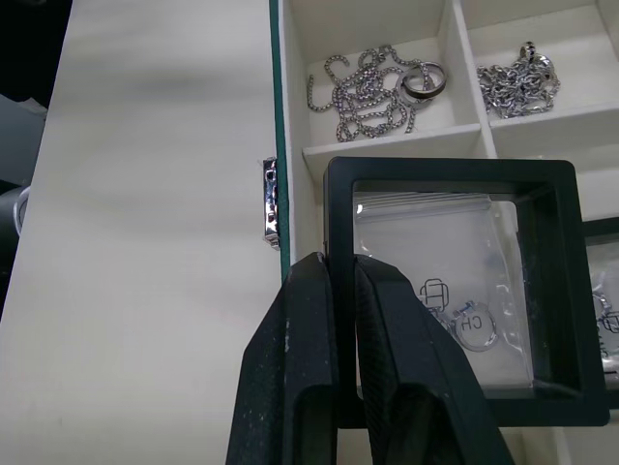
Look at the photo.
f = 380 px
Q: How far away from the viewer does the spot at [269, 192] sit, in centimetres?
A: 14.4 cm
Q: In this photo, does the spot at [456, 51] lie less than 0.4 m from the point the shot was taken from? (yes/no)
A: yes
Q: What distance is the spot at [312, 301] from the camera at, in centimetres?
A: 7.5 cm
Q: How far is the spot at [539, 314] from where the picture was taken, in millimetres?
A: 106 mm
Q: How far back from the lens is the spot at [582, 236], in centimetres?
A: 9.9 cm
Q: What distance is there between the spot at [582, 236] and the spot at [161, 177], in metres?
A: 0.209 m
